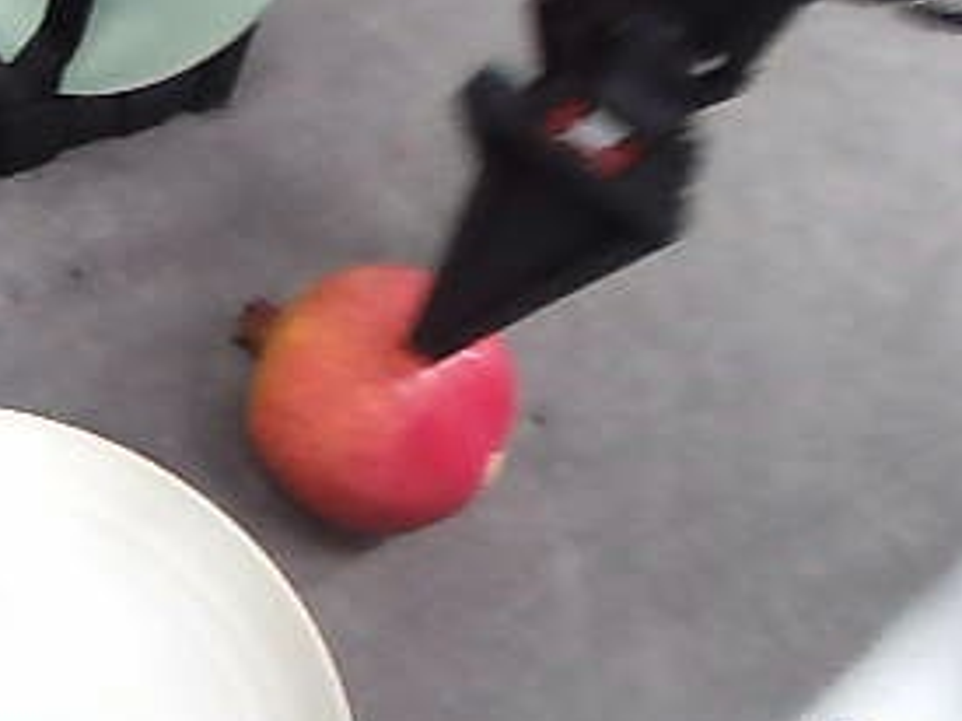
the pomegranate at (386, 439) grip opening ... 0.081 m
